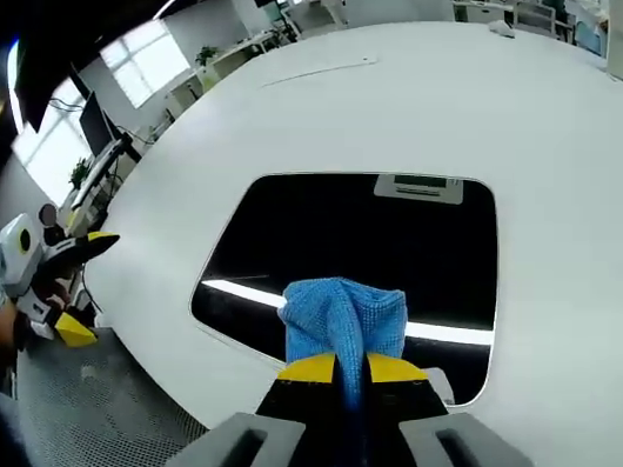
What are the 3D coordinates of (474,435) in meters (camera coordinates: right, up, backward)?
(0.042, -0.055, -0.039)

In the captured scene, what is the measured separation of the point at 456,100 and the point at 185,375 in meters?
0.415

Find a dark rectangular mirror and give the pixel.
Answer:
(360,247)

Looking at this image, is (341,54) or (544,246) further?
(341,54)

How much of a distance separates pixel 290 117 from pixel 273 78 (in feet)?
0.990

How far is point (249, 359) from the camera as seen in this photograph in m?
0.157

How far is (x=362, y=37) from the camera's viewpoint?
22.66 inches

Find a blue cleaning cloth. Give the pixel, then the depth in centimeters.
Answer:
(343,319), 11.0 centimeters

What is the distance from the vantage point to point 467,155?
18.5 centimetres

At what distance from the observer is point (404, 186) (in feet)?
0.602

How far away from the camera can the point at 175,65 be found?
379.5cm

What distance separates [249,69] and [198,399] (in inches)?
37.68

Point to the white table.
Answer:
(560, 147)

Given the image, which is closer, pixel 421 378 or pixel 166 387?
pixel 421 378

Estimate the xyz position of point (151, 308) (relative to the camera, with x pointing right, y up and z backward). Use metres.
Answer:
(-0.185, -0.081, -0.229)

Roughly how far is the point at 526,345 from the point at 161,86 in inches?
230.43

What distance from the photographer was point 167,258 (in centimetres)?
26.3

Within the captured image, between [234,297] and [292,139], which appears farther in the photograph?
[292,139]

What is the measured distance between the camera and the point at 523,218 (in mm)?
133

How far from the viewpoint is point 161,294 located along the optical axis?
0.233 m
